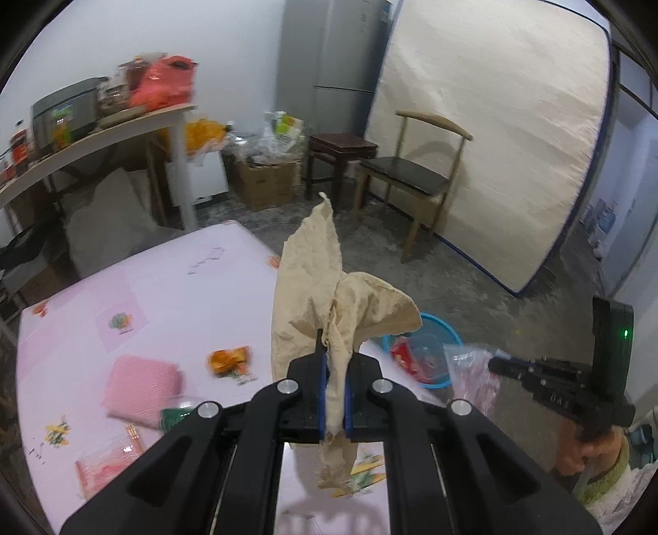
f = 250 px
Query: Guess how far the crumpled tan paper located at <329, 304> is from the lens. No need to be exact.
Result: roughly 0.11 meters
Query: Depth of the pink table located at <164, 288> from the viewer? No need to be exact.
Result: roughly 0.36 meters
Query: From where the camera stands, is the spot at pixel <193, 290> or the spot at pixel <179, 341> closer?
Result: the spot at pixel <179, 341>
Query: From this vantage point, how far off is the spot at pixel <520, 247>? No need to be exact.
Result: roughly 1.06 meters
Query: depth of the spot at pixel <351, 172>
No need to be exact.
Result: roughly 1.30 meters
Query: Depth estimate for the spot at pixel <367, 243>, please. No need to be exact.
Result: roughly 1.31 meters
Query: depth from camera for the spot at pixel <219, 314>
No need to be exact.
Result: roughly 0.34 meters
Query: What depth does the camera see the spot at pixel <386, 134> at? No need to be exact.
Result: roughly 1.48 meters
